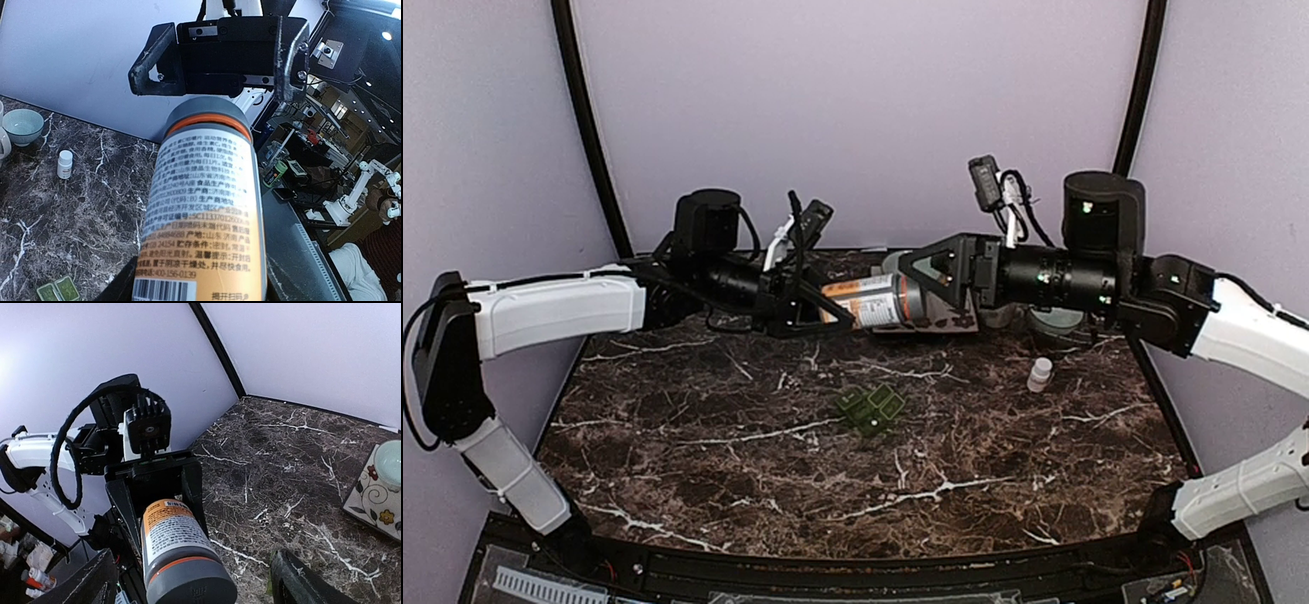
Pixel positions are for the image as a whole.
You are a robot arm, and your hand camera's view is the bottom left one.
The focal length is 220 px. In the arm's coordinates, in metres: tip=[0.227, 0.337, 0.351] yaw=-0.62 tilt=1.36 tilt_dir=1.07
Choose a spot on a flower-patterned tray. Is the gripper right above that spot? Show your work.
Flower-patterned tray: pixel (372, 497)
Spot straight below the gripper: (204, 568)
Error right in the picture ≈ 0.227 m
Error up in the picture ≈ 0.161 m
Picture right, in the arm's axes = (cos(yaw), sin(yaw)) = (cos(-0.62), sin(-0.62)) = (0.814, -0.581)
Picture up, in the arm's axes = (-sin(yaw), cos(yaw)) = (0.581, 0.814)
Move = error right × picture right + error up × picture up = 0.227 × (0.814, -0.581) + 0.161 × (0.581, 0.814) = (0.278, -0.001) m
Goal = tip + move = (0.227, 0.337) + (0.278, -0.001) = (0.505, 0.336) m
Distance to move = √(0.278² + (-0.001)²) = 0.278 m
Lined up (within 0.02 m)? 0.278 ≥ 0.02, so no
